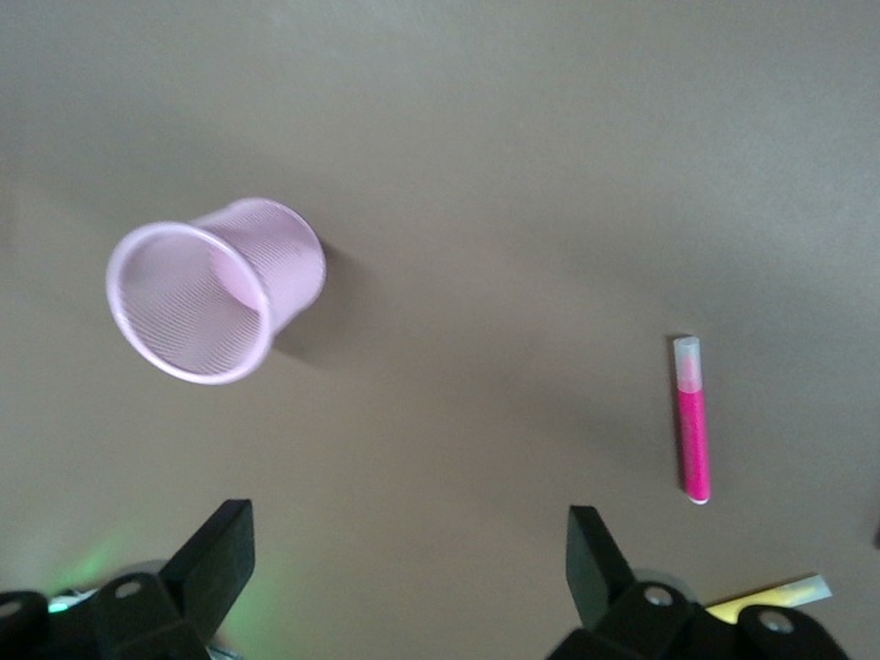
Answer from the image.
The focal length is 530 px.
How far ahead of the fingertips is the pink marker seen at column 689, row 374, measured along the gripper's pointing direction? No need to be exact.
0.19 m

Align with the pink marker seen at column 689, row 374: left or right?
Right

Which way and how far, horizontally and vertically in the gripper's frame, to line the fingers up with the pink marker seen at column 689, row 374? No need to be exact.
Right 0.17 m, up 0.02 m

